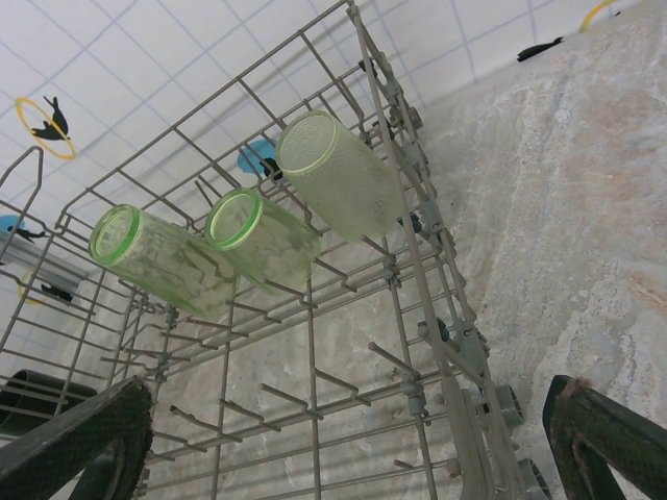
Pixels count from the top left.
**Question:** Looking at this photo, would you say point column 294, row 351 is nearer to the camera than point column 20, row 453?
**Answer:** no

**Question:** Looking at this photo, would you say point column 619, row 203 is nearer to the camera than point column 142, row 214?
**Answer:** yes

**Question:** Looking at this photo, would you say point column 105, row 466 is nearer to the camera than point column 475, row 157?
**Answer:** yes

